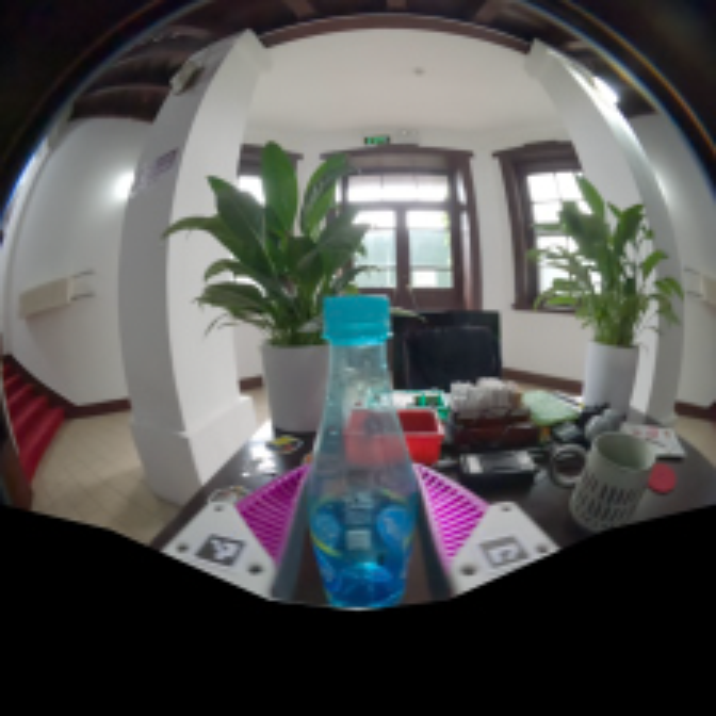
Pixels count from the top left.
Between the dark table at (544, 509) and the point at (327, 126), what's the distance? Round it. I get 13 feet.
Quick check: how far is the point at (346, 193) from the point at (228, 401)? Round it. About 11 feet, straight-line.
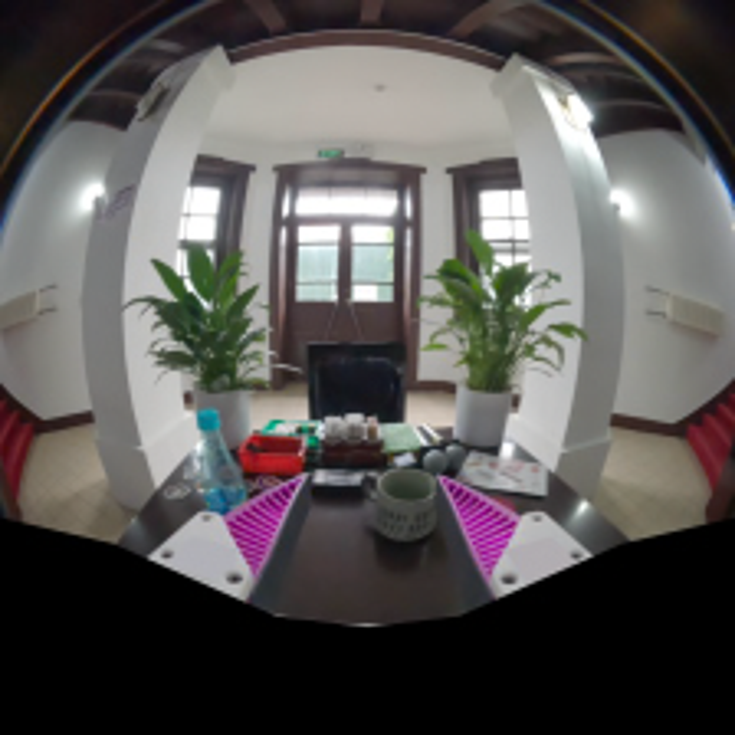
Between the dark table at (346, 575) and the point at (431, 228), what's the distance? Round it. I get 12 feet.
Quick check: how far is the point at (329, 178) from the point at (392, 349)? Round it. About 11 feet, straight-line.
